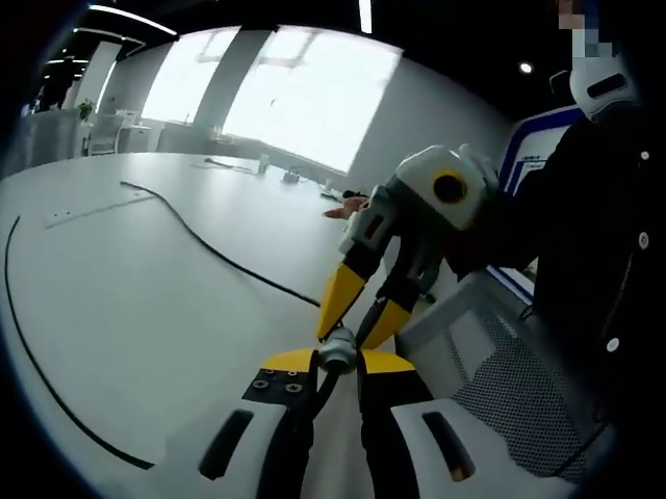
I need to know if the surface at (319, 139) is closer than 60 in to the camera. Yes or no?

No

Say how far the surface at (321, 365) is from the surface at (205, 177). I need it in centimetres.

Approx. 82.4 cm

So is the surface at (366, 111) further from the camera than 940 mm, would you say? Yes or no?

Yes

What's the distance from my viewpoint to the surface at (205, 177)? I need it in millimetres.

Approx. 685 mm

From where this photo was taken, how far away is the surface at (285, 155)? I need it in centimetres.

Approx. 239.0 cm

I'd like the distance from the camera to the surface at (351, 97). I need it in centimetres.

Approx. 208.9 cm

